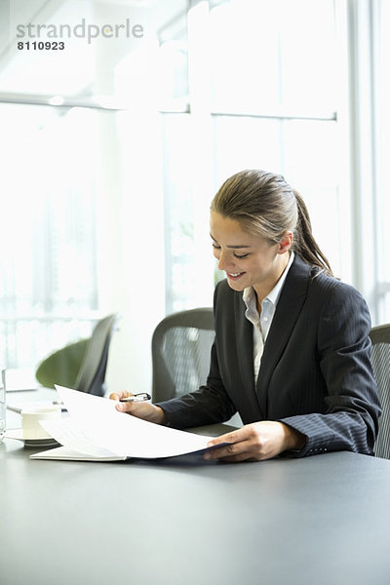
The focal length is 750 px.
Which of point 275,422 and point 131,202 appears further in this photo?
point 131,202

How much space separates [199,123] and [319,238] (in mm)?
1088

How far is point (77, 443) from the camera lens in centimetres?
154

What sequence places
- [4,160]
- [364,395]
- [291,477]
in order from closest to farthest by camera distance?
[291,477] < [364,395] < [4,160]

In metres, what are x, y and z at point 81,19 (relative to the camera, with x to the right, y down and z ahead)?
(-0.66, -1.59, 4.36)

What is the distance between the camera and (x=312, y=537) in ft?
3.25

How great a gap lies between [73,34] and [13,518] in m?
3.74

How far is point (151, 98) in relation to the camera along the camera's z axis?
447 cm

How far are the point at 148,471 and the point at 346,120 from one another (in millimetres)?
4019

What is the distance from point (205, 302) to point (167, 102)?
4.04 feet

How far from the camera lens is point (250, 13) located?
4707mm

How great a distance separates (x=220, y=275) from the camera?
15.0 feet

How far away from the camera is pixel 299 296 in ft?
5.72

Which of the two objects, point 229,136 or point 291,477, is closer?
point 291,477

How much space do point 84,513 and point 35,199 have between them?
11.0 ft

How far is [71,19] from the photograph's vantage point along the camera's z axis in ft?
14.2

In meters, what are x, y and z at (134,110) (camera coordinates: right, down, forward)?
(-0.36, -1.08, 4.43)

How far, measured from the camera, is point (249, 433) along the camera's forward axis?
139cm

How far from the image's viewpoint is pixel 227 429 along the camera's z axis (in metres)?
1.81

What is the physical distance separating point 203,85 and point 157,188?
0.71 metres

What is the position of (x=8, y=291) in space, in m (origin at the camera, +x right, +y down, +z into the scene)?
(-1.05, -0.01, 4.21)

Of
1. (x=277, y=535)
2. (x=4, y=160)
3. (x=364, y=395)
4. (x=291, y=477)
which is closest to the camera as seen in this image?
(x=277, y=535)

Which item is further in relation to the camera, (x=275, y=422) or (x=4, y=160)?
(x=4, y=160)
